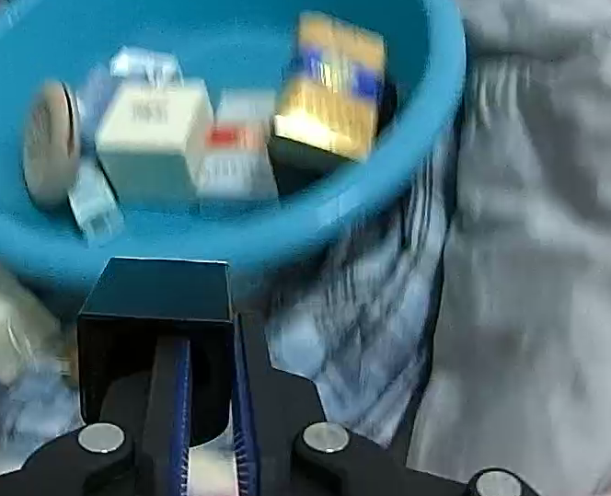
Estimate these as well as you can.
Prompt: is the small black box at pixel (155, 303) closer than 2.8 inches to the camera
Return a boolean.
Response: False

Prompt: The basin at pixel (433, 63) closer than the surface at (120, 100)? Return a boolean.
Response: True

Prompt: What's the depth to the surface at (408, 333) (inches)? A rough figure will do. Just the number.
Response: 11

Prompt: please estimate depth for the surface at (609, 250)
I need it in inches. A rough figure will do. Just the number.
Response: 8

